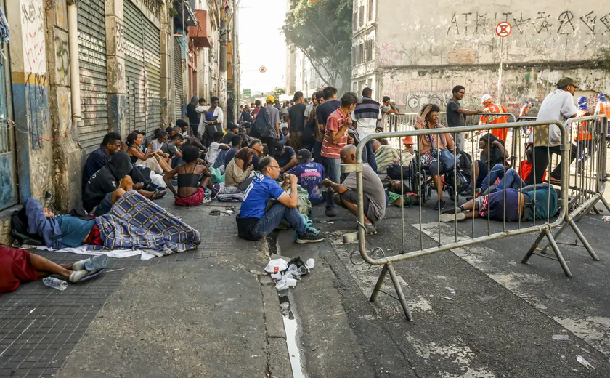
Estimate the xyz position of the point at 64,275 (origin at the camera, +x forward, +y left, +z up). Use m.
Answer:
(4.41, 1.95, -0.71)

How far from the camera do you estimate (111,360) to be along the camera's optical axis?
314 centimetres

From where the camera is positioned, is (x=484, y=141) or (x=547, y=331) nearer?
(x=547, y=331)

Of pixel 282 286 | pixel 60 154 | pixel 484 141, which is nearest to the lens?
pixel 282 286

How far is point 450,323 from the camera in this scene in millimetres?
3857

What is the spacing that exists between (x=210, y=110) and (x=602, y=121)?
10.8 meters

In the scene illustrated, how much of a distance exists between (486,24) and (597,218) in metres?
27.8

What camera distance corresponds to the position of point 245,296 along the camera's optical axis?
4.38 m

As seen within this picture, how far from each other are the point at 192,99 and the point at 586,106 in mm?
10738

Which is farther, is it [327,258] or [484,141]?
[484,141]

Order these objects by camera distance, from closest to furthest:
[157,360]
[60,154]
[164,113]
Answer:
[157,360] → [60,154] → [164,113]

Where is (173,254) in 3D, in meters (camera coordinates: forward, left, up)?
(5.31, 1.29, -0.64)

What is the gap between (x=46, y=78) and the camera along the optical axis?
6.26 m

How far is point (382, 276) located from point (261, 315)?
94 cm

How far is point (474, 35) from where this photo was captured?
32250 millimetres

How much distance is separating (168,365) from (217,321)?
696 mm

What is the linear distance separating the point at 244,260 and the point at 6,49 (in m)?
3.17

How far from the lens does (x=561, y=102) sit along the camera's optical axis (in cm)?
792

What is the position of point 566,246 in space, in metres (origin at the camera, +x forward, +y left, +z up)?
(5.70, -2.75, -0.61)

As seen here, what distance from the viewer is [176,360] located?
320 cm

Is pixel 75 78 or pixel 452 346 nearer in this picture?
pixel 452 346

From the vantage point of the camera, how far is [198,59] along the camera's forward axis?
26.3 m

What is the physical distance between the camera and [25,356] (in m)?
3.15
